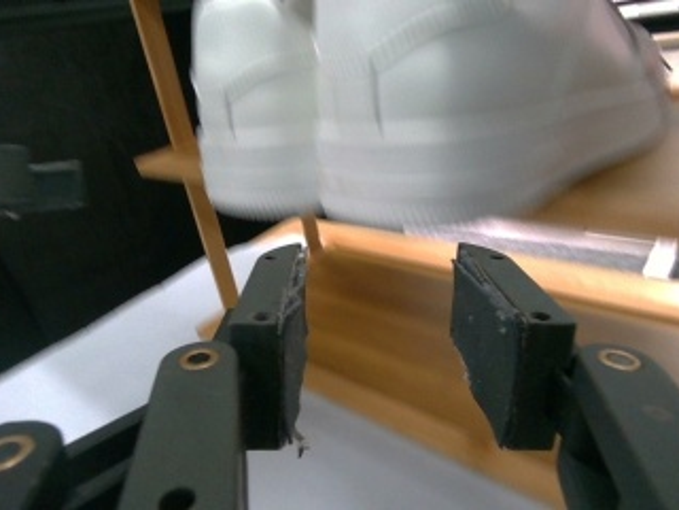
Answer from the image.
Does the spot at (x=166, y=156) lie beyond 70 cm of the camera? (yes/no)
No.
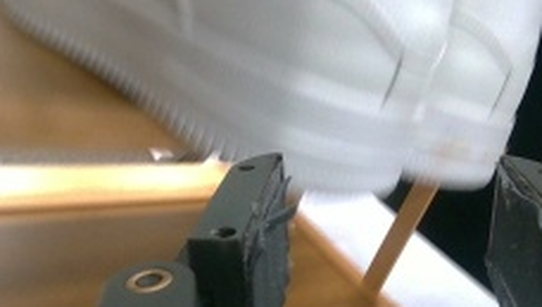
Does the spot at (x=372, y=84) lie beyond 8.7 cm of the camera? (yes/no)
Yes.
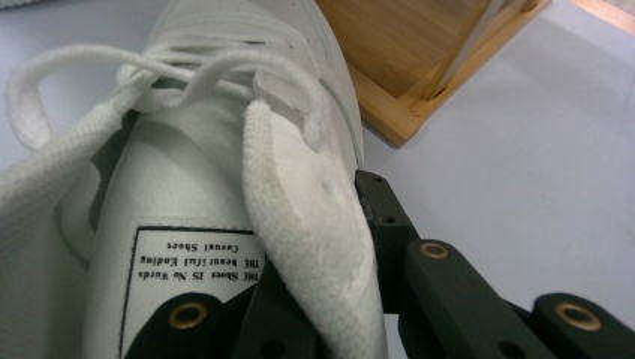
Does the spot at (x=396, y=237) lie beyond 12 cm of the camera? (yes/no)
No.
